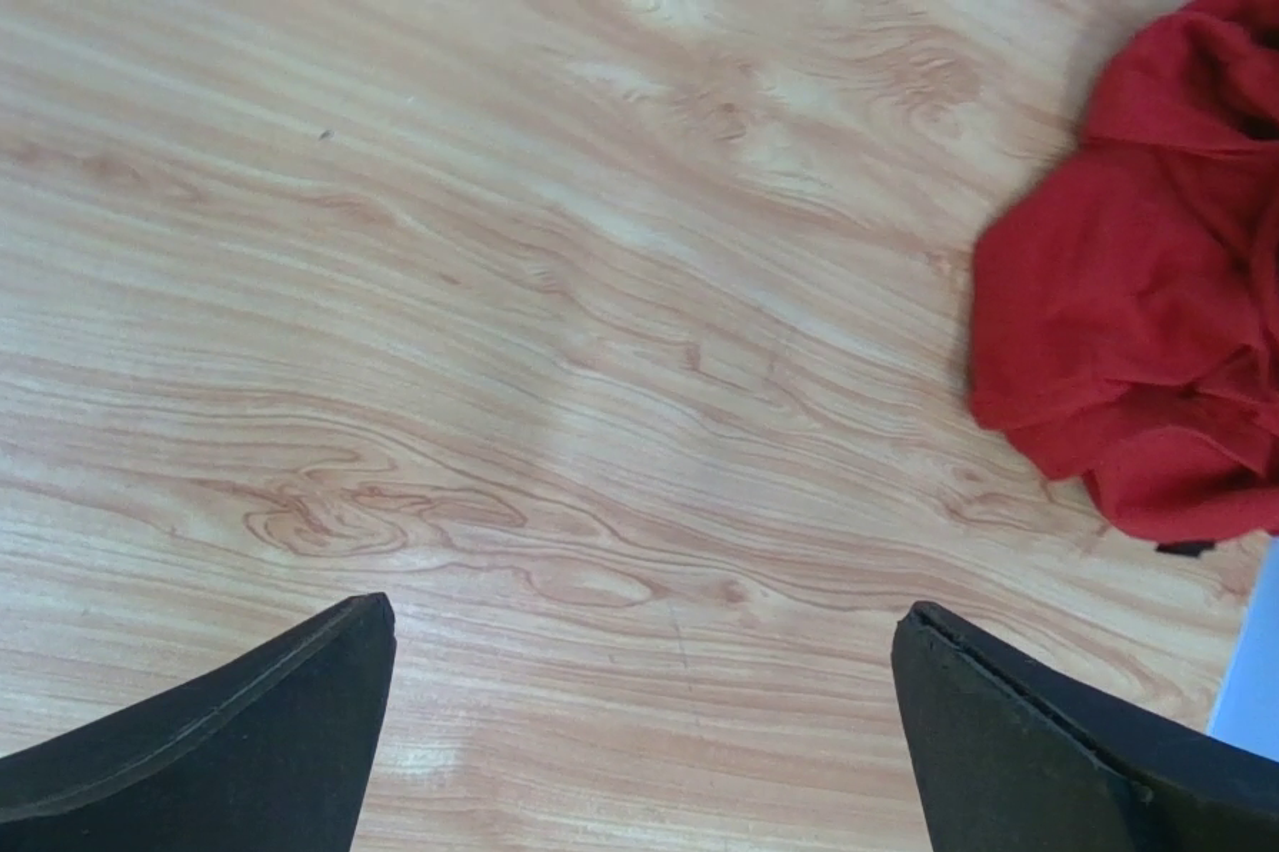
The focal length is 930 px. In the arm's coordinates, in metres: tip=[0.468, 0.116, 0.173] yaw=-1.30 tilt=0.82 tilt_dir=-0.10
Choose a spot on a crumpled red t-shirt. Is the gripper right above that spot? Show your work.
Crumpled red t-shirt: at (1265, 279)
Spot straight below the gripper: (470, 508)
Offset right in the picture ≈ 0.264 m
Offset up in the picture ≈ 0.073 m
Picture right, in the arm's axes = (cos(yaw), sin(yaw)) = (cos(-1.30), sin(-1.30)) = (0.267, -0.964)
Picture up, in the arm's axes = (-sin(yaw), cos(yaw)) = (0.964, 0.267)
Move = offset right × picture right + offset up × picture up = 0.264 × (0.267, -0.964) + 0.073 × (0.964, 0.267) = (0.141, -0.235) m
Target = tip + move = (0.468, 0.116) + (0.141, -0.235) = (0.609, -0.119) m
Length of the move = √(0.141² + (-0.235)²) = 0.274 m
Lined up (within 0.02 m)? 0.274 ≥ 0.02, so no
